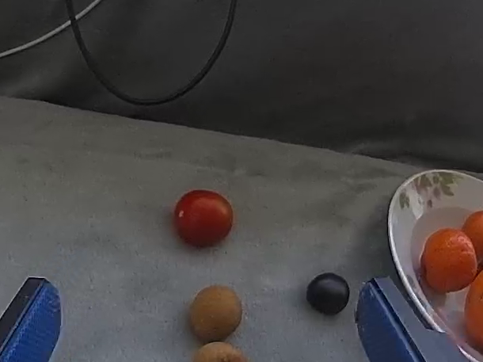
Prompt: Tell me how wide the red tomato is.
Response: Just about 3.2 centimetres.

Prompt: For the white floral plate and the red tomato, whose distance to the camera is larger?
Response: The white floral plate is the more distant one.

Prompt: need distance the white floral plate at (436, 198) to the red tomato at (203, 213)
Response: About 18.1 centimetres, straight-line.

